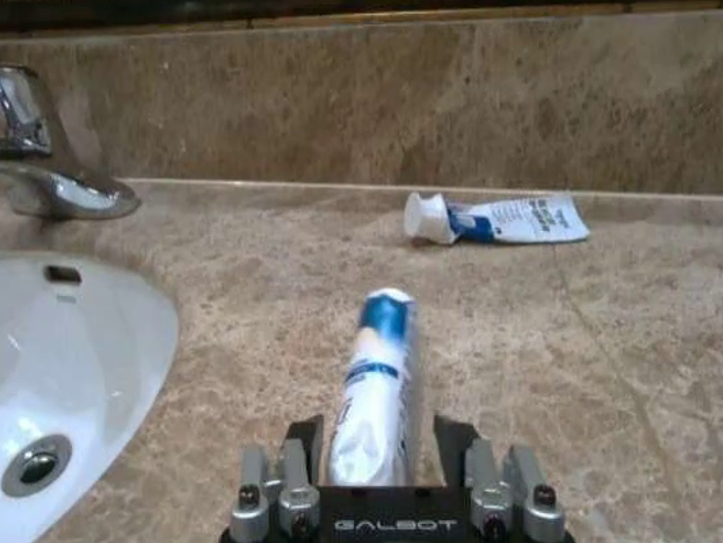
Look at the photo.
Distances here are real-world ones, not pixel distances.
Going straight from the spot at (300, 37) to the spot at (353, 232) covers 6.3 inches.
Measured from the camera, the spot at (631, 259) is 13.7 inches away.
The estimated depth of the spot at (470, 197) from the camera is 17.6 inches.
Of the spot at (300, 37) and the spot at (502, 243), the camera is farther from the spot at (300, 37).
